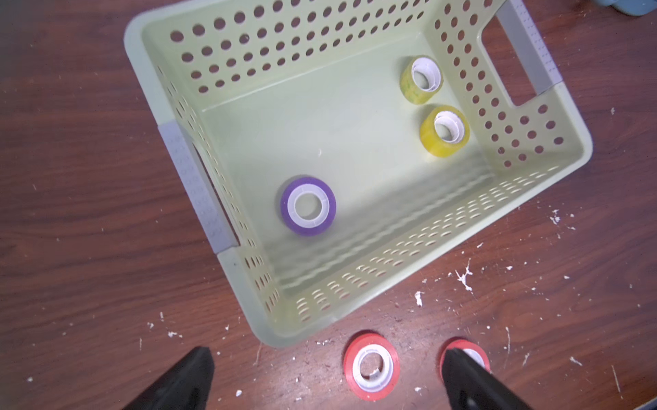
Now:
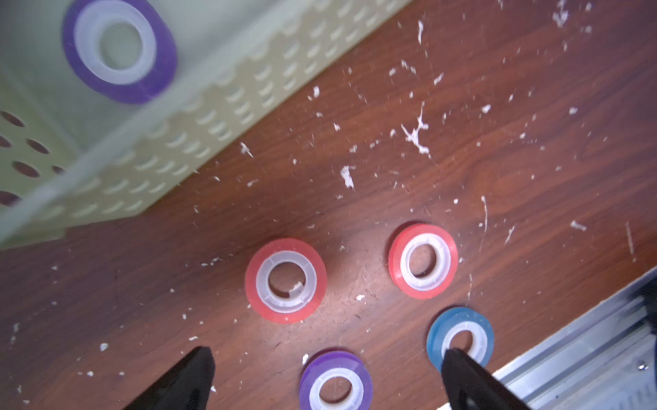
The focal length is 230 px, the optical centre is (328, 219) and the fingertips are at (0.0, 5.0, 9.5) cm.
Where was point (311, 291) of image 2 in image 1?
[386, 378]
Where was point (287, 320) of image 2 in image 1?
[369, 398]
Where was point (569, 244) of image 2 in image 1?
[570, 374]
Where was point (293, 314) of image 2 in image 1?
[373, 394]
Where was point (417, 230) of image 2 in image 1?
[462, 344]
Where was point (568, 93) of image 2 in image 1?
[562, 265]
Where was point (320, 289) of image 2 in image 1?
[393, 379]
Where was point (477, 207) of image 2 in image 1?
[503, 334]
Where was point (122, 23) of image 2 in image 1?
[309, 194]
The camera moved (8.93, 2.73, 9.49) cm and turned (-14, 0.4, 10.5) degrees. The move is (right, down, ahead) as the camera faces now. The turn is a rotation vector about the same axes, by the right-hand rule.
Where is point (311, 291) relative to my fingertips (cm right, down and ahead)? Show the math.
Same point in image 1: (386, 378)
Lens distortion: small
Without the rotation = (386, 378) rotated by (14, -0.4, -10.5) degrees = (398, 295)
Parallax in x = 398 − 311 = 87 px
Pixels from centre = 398 − 328 = 70 px
Depth = (focal length × move right − pixels from centre × move ahead) ÷ parallax = (230 × 8.93 − 70 × 9.49) ÷ 87 = (2053.9 − 664.3) ÷ 87 = 1389.6 ÷ 87 = 16.0 cm
Right of the camera ≈ -1.2 cm
Down from the camera ≈ 4.7 cm
From the fingertips = (right, down, depth) − fingertips = (-1.2, 4.7, 16.0) − (0.0, 5.0, 9.5) = (-1.2, -0.3, 6.5) cm
Between the fingers? no
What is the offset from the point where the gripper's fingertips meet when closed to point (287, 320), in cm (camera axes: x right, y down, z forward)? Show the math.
Same point in image 1: (369, 398)
Lens distortion: small
Without the rotation = (369, 398) rotated by (14, -0.4, -10.5) degrees = (385, 313)
Parallax in x = 385 − 287 = 98 px
Pixels from centre = 385 − 328 = 57 px
Depth = (focal length × move right − pixels from centre × move ahead) ÷ parallax = (230 × 8.93 − 57 × 9.49) ÷ 98 = (2053.9 − 540.93) ÷ 98 = 1512.97 ÷ 98 = 15.4 cm
Right of the camera ≈ -2.7 cm
Down from the camera ≈ 6.3 cm
From the fingertips = (right, down, depth) − fingertips = (-2.7, 6.3, 15.4) − (0.0, 5.0, 9.5) = (-2.7, 1.3, 5.9) cm
Between the fingers? no
